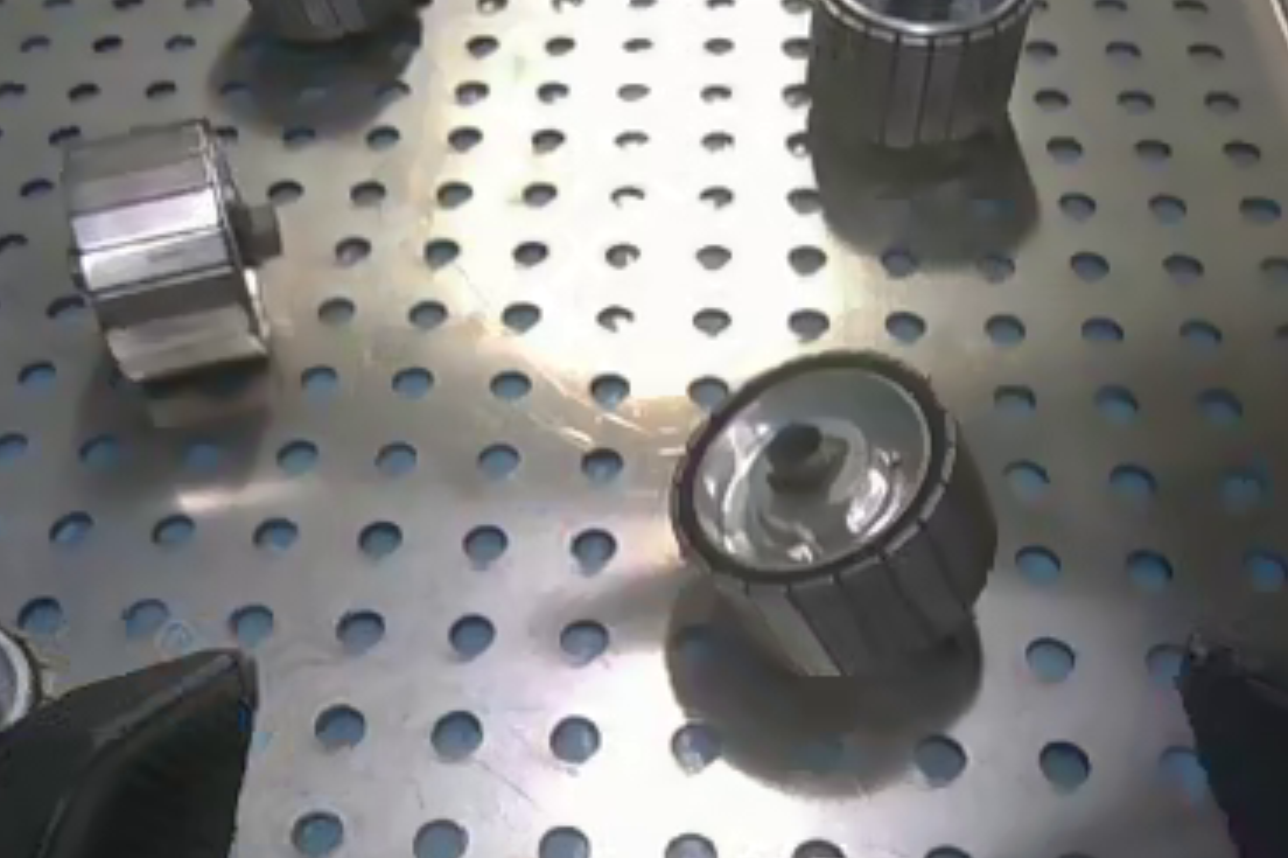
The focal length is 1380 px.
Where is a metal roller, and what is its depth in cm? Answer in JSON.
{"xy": [918, 12], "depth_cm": 23.4}
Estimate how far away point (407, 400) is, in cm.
21.4
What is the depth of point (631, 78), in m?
0.260
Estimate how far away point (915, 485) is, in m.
0.159
